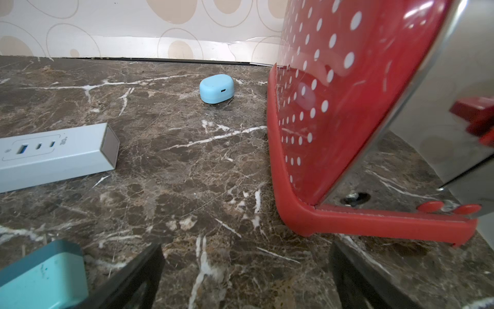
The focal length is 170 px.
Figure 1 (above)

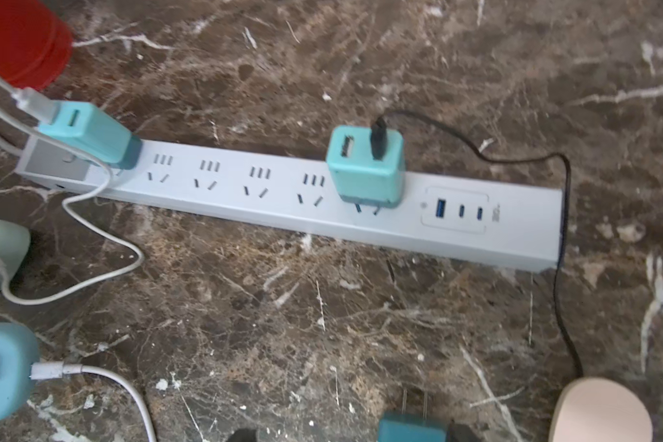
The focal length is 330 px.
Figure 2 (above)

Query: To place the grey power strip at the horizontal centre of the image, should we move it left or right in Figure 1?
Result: right
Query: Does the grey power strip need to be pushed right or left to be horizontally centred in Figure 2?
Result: left
